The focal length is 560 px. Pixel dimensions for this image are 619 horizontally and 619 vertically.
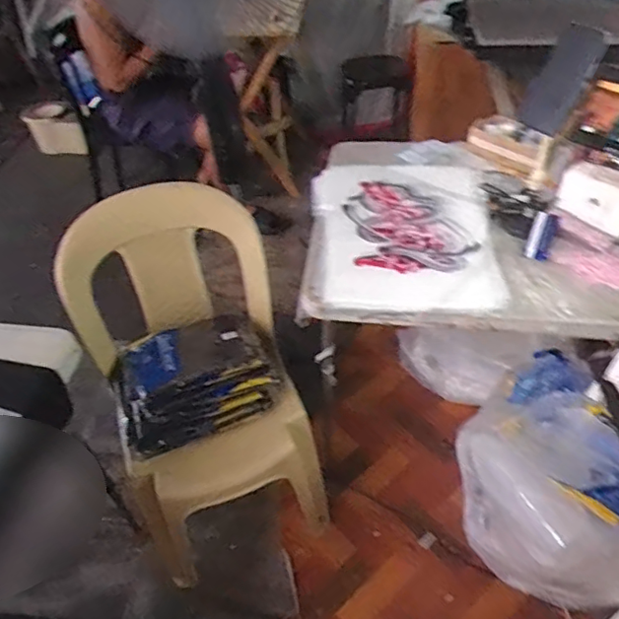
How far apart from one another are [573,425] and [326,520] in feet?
2.264

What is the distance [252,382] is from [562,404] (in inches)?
25.44

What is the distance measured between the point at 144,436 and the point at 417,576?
0.821m

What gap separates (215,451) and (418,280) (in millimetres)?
568

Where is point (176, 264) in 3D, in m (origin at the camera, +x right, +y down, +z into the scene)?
(-0.332, -0.112, 1.413)

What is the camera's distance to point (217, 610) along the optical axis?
1.465 metres

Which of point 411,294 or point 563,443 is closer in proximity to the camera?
point 411,294

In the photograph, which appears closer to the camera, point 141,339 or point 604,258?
point 604,258

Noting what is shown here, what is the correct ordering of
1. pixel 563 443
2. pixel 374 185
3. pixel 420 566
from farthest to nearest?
pixel 420 566 > pixel 374 185 > pixel 563 443

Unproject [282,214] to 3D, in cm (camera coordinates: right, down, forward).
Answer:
(-13.2, -46.3, 274.4)

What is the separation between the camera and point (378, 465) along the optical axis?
66.16 inches

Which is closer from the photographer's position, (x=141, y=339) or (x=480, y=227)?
(x=480, y=227)

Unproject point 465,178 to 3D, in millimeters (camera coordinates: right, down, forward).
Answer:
(368, -307, 1327)

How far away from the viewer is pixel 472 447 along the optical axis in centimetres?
115.8

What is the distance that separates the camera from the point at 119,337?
4.922 feet

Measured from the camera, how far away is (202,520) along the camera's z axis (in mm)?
1554

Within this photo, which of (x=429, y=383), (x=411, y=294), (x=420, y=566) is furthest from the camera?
(x=429, y=383)

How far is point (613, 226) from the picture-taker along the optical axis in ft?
3.751

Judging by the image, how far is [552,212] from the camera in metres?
1.175

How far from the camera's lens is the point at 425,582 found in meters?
1.467

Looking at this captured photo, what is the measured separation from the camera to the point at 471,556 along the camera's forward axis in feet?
4.892

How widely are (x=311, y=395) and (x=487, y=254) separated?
0.805 m

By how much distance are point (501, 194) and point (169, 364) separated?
82.7 cm
